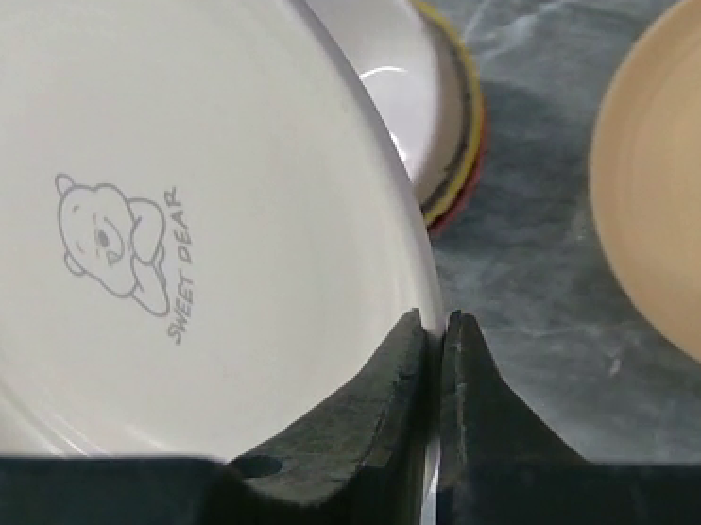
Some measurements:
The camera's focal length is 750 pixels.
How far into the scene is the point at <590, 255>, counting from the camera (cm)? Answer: 35.9cm
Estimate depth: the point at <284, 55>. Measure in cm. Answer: 14.2cm
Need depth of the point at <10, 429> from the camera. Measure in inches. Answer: 9.4in
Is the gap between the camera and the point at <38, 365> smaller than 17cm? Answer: no
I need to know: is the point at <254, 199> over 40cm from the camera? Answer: no
